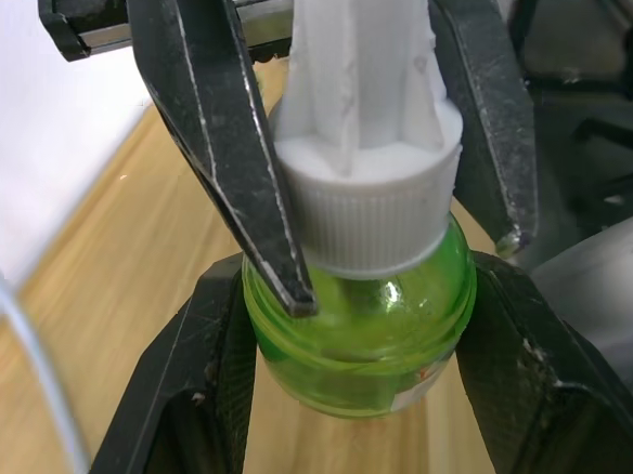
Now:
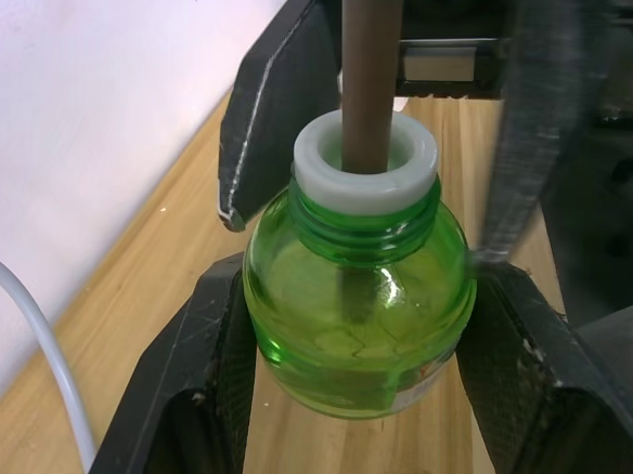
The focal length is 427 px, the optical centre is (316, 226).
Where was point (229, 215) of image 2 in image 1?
moved
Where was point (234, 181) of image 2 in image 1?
moved
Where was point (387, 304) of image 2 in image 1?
moved
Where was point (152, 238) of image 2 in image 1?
[115, 202]
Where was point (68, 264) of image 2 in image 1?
[29, 232]
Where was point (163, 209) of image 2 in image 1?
[123, 176]
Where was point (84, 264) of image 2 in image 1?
[46, 232]
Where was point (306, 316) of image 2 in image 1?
moved
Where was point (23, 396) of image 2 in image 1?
out of view
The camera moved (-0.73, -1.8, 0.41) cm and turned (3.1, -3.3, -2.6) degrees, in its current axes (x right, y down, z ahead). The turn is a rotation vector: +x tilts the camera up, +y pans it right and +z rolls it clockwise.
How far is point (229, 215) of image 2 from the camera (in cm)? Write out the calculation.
In image 1: it moved, so can't triangulate
Depth ≈ 7.7 cm
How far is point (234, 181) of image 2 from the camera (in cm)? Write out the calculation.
In image 1: it moved, so can't triangulate
Depth ≈ 7.5 cm
